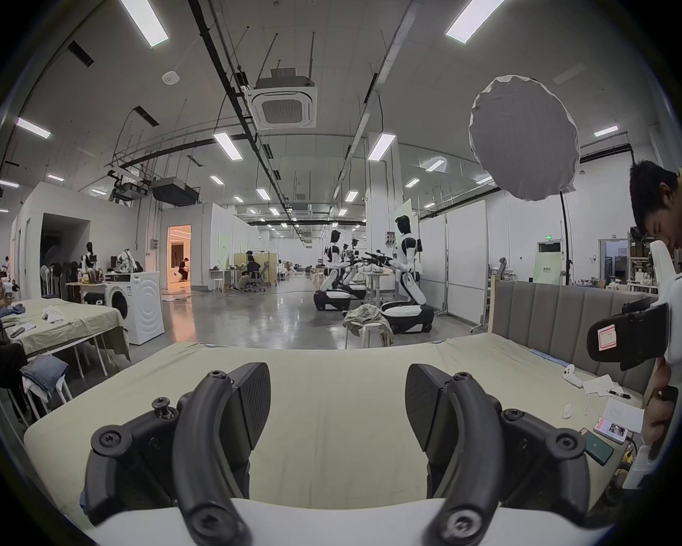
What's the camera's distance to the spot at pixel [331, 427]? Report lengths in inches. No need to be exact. 19 inches
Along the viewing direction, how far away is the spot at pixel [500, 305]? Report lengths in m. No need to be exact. 0.96 meters
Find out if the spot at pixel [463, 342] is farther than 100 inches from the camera no
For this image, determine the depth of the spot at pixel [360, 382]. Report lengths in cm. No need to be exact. 73 centimeters
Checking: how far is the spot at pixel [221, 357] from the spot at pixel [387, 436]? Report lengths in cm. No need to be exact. 77 centimeters
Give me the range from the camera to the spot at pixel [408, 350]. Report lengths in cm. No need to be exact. 105 centimeters
